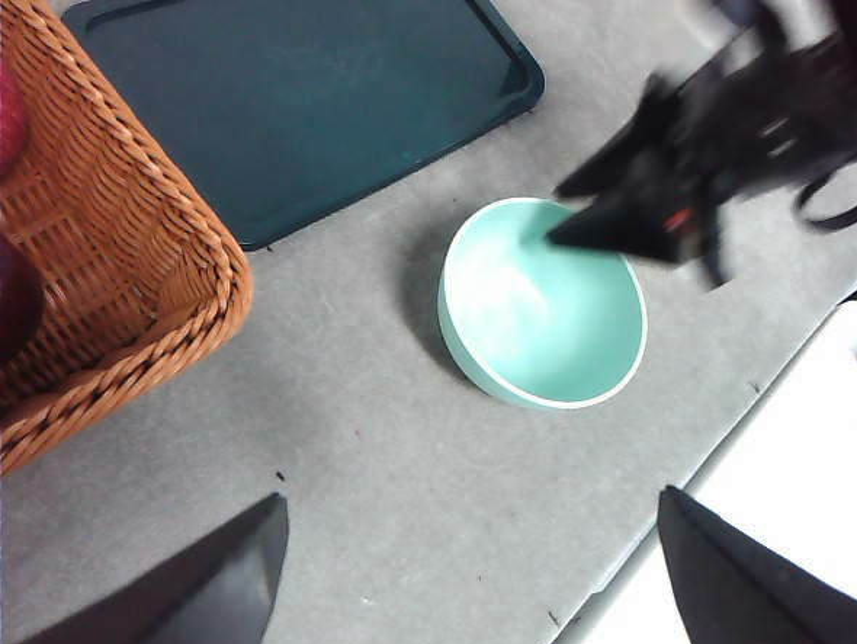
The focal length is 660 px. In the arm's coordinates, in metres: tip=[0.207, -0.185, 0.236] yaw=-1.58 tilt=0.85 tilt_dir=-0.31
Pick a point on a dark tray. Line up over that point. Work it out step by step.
Dark tray: at (292, 102)
Spot straight below the gripper: (326, 603)
Gap right in the picture ≈ -0.049 m
Gap up in the picture ≈ 0.274 m
Picture right, in the arm's axes = (cos(yaw), sin(yaw)) = (cos(-1.58), sin(-1.58)) = (-0.009, -1.000)
Picture up, in the arm's axes = (-sin(yaw), cos(yaw)) = (1.000, -0.009)
Move = gap right * picture right + gap up * picture up = -0.049 * (-0.009, -1.000) + 0.274 * (1.000, -0.009) = (0.274, 0.047) m
Goal = tip + move = (0.207, -0.185) + (0.274, 0.047) = (0.481, -0.138) m
Length of the move = sqrt(0.274^2 + 0.047^2) = 0.278 m
Lined up to begin with (within 0.02 m)? 0.278 >= 0.02, so no
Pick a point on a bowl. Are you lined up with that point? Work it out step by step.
Bowl: at (545, 306)
Spot straight below the gripper: (326, 603)
Gap right in the picture ≈ 0.118 m
Gap up in the picture ≈ 0.177 m
Picture right, in the arm's axes = (cos(yaw), sin(yaw)) = (cos(-1.58), sin(-1.58)) = (-0.009, -1.000)
Picture up, in the arm's axes = (-sin(yaw), cos(yaw)) = (1.000, -0.009)
Move = gap right * picture right + gap up * picture up = 0.118 * (-0.009, -1.000) + 0.177 * (1.000, -0.009) = (0.176, -0.120) m
Goal = tip + move = (0.207, -0.185) + (0.176, -0.120) = (0.383, -0.305) m
Length of the move = sqrt(0.176^2 + (-0.120)^2) = 0.213 m
Lined up (within 0.02 m)? 0.213 >= 0.02, so no
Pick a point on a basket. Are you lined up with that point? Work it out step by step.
Basket: at (102, 262)
Spot straight below the gripper: (326, 603)
Gap right in the picture ≈ -0.121 m
Gap up in the picture ≈ 0.147 m
Picture right, in the arm's axes = (cos(yaw), sin(yaw)) = (cos(-1.58), sin(-1.58)) = (-0.009, -1.000)
Picture up, in the arm's axes = (-sin(yaw), cos(yaw)) = (1.000, -0.009)
Move = gap right * picture right + gap up * picture up = -0.121 * (-0.009, -1.000) + 0.147 * (1.000, -0.009) = (0.148, 0.120) m
Goal = tip + move = (0.207, -0.185) + (0.148, 0.120) = (0.355, -0.065) m
Length of the move = sqrt(0.148^2 + 0.120^2) = 0.191 m
Lined up (within 0.02 m)? 0.191 >= 0.02, so no
